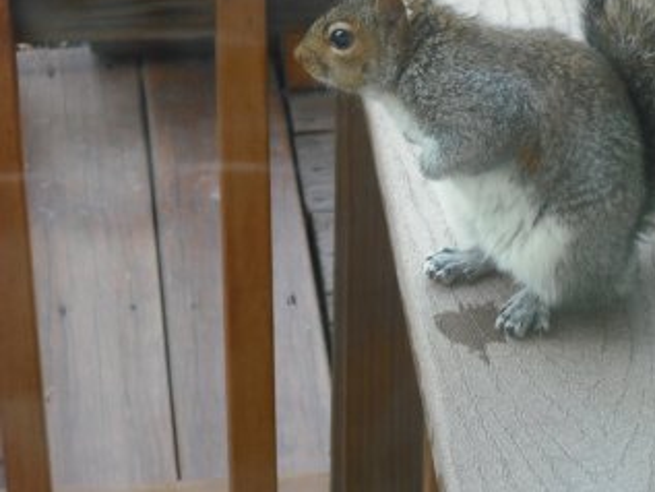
How far into the scene is the wooden plank near 96,269, counting from the camera, in metres?
Answer:
2.42
How far into the scene is the squirrel near 569,108, counting from the camera, in metres?
Answer:
1.54
Let me check the distance from the wooden plank near 96,269 to the squirrel near 569,108. In metres, please.
Answer:
0.98
